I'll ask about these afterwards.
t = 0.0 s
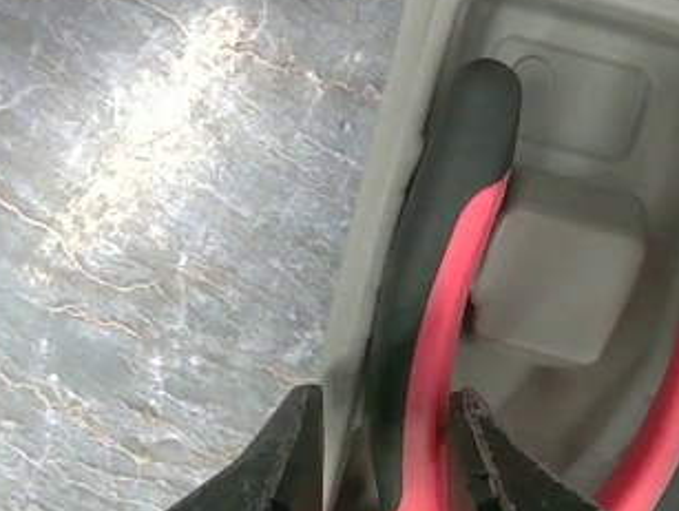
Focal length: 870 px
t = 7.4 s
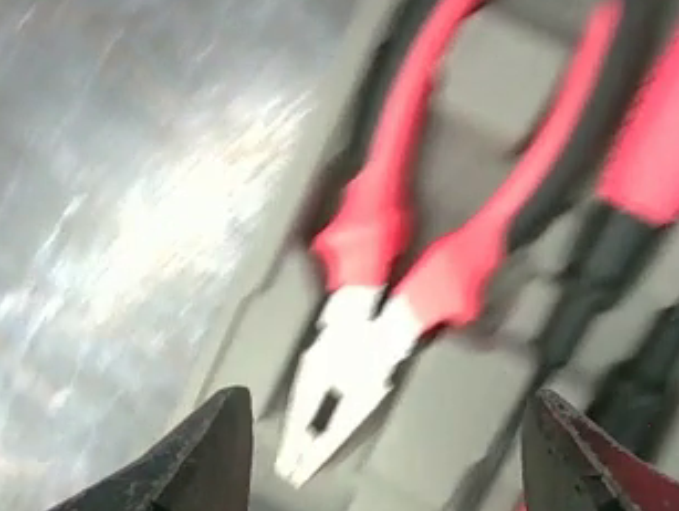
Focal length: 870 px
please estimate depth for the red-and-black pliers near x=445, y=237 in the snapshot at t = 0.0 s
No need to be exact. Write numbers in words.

one hundred forty millimetres

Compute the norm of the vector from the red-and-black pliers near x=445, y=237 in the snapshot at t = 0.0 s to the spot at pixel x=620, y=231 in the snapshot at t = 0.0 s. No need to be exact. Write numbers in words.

thirty-three millimetres

